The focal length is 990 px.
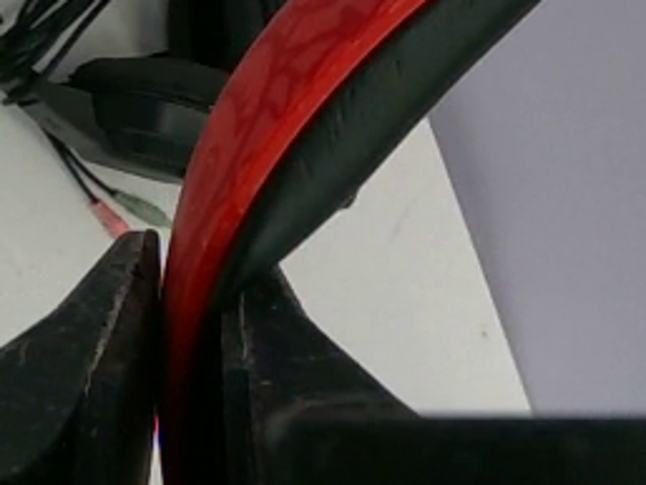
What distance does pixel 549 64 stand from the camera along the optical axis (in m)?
0.605

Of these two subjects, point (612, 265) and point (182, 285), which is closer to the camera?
point (182, 285)

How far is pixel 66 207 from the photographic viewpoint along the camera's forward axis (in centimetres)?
45.2

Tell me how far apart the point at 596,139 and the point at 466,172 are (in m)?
0.102

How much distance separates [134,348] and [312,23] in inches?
1.69

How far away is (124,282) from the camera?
0.117 m

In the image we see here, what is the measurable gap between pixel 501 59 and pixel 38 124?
1.017ft

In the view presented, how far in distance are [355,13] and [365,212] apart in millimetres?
512

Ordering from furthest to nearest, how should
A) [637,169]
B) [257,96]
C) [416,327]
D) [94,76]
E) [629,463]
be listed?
[416,327], [637,169], [94,76], [257,96], [629,463]

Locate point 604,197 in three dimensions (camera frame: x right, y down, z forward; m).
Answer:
(0.177, -0.030, 0.644)

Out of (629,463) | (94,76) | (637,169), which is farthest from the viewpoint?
(637,169)

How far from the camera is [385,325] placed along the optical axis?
0.645m

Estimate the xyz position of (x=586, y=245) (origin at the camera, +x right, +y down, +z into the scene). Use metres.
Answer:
(0.174, 0.000, 0.676)

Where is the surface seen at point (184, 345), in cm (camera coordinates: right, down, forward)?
(-1.7, 1.2, 11.9)

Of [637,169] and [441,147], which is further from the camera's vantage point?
[441,147]

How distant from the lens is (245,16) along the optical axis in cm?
43.8

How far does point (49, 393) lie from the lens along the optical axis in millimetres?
84

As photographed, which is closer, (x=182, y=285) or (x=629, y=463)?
(x=629, y=463)

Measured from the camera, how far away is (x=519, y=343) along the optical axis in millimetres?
768

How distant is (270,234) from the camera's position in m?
0.115

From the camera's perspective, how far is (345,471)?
38 mm

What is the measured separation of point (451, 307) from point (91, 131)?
0.357m

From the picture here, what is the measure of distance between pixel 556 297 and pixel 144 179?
35.2cm
